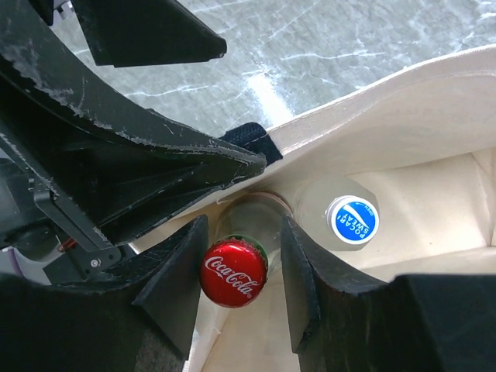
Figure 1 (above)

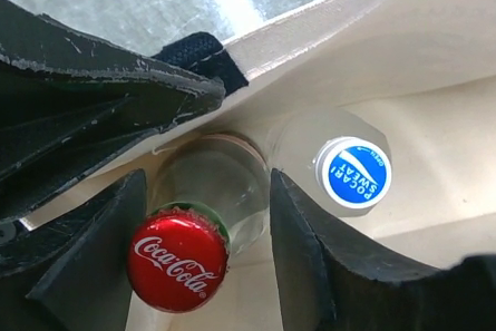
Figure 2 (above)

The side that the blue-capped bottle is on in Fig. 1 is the right.
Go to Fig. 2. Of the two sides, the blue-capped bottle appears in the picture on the right.
